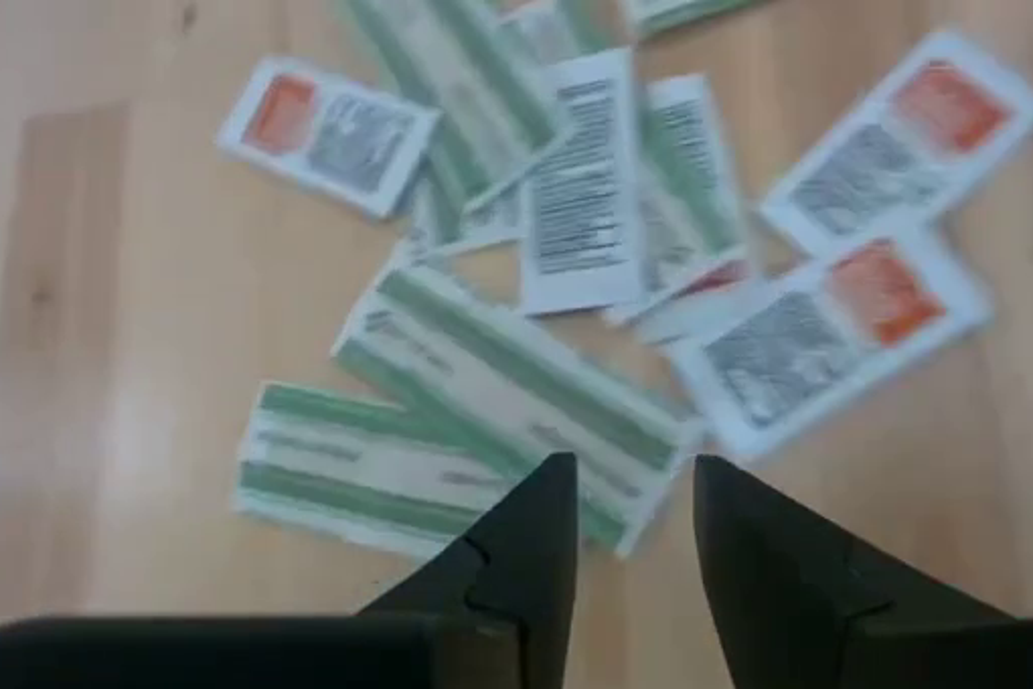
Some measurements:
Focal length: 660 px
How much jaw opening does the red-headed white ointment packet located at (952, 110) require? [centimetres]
~3.1 centimetres
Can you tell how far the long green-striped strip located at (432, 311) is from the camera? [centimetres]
~16.4 centimetres
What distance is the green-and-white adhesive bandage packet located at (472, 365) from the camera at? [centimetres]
~16.0 centimetres
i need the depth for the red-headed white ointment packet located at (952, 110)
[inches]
~5.9 inches
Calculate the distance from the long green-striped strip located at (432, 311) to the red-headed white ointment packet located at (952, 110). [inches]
~5.1 inches
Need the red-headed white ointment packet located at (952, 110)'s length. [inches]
~2.4 inches
